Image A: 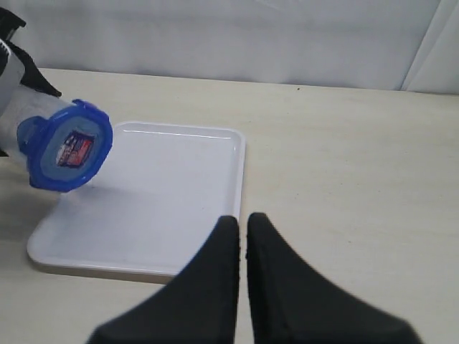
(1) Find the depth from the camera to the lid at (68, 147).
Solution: approx. 312 mm
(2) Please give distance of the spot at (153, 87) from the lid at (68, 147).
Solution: approx. 385 mm
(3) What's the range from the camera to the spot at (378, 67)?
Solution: approx. 670 mm
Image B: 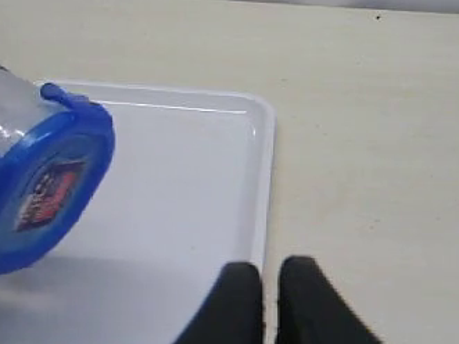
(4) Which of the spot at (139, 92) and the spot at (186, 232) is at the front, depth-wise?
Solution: the spot at (186, 232)
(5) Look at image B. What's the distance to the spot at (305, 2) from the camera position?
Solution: approx. 702 mm
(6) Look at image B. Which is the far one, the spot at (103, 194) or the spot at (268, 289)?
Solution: the spot at (103, 194)
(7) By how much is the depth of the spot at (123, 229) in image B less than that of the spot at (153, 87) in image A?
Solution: 249 mm
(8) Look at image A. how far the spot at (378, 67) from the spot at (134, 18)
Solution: approx. 462 mm
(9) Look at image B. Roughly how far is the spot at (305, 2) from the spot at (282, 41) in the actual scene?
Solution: approx. 78 mm
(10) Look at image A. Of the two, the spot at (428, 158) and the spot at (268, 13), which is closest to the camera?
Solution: the spot at (428, 158)
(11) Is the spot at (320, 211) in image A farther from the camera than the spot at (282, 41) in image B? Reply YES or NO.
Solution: NO
